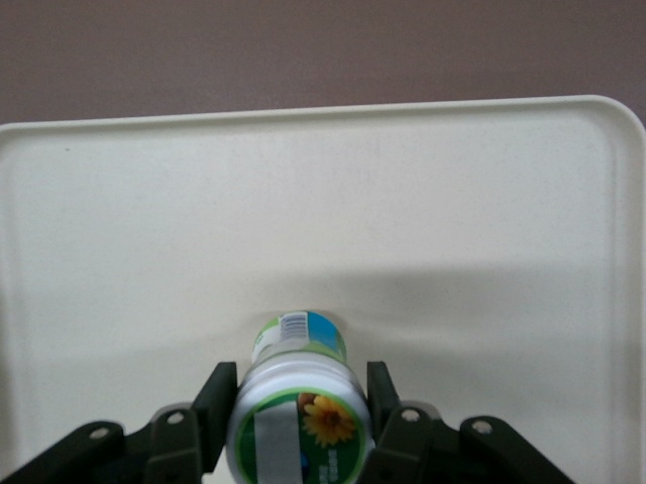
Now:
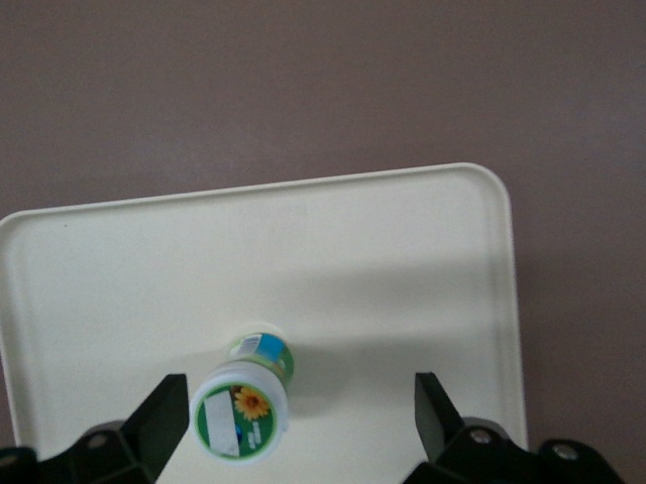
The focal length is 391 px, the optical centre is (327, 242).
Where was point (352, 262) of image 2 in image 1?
[434, 219]
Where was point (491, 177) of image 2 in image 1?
[627, 117]
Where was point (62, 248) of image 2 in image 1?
[61, 178]
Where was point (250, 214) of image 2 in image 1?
[307, 148]
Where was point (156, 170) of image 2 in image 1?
[189, 85]
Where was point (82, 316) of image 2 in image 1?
[81, 267]
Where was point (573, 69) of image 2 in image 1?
out of view
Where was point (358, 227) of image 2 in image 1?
[445, 174]
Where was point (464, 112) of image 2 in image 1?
[594, 32]
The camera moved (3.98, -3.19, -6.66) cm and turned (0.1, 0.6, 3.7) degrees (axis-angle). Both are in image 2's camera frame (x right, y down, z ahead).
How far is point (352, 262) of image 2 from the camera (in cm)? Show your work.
Match in image 1: (434, 219)
Lens distortion: small
Corrected for the turn = (434, 219) rotated by (-0.1, -0.6, -3.7) degrees = (428, 213)
Parallax in x = 428 - 352 = 76 px
Pixels from centre = 428 - 327 = 101 px
Depth = (focal length × move right - pixels from centre × move ahead) / parallax = (391 × 3.98 - 101 × (-6.66)) / 76 = (1556.18 - (-672.66)) / 76 = 2228.84 / 76 = 29.3 cm
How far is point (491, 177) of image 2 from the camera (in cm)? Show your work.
Match in image 1: (627, 117)
Lens distortion: small
Corrected for the turn = (627, 117) rotated by (-0.1, -0.6, -3.7) degrees = (612, 100)
Parallax in x = 612 - 491 = 121 px
Pixels from centre = 612 - 327 = 285 px
Depth = (focal length × move right - pixels from centre × move ahead) / parallax = (391 × 3.98 - 285 × (-6.66)) / 121 = (1556.18 - (-1898.1)) / 121 = 3454.28 / 121 = 28.5 cm
